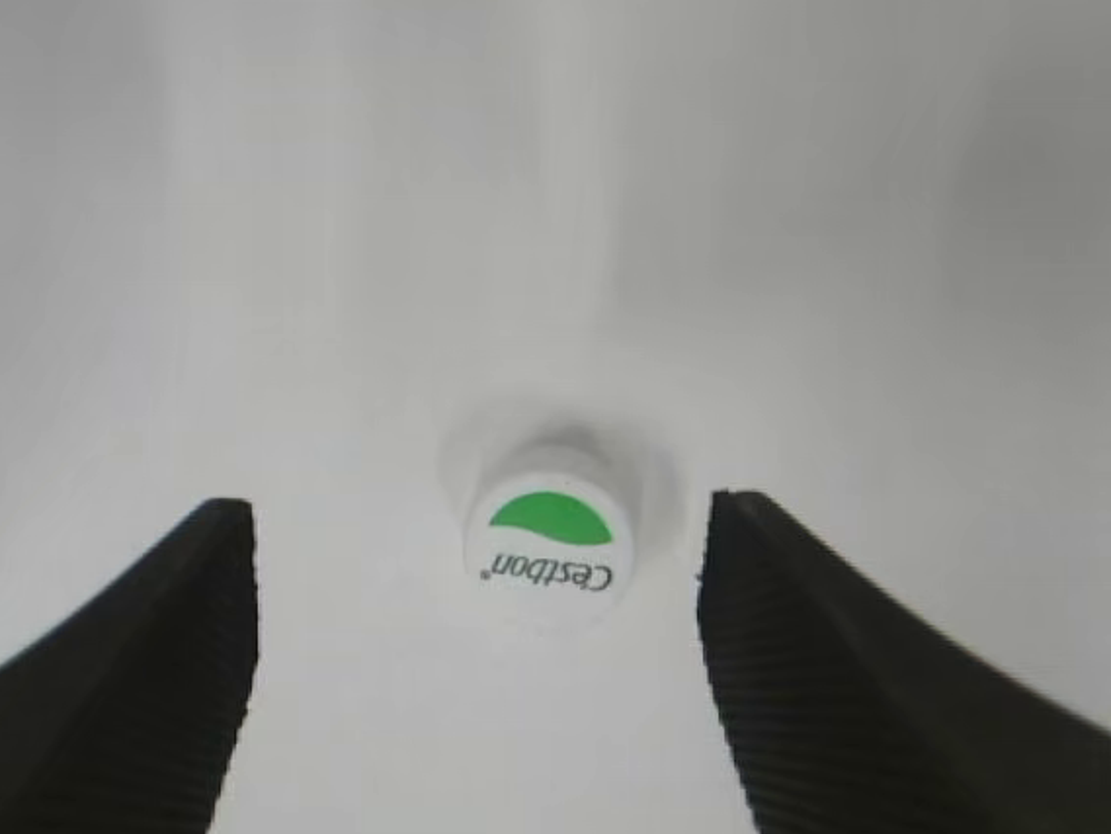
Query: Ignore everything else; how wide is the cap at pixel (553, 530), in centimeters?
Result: ~3 cm
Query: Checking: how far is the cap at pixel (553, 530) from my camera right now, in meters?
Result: ~0.16 m
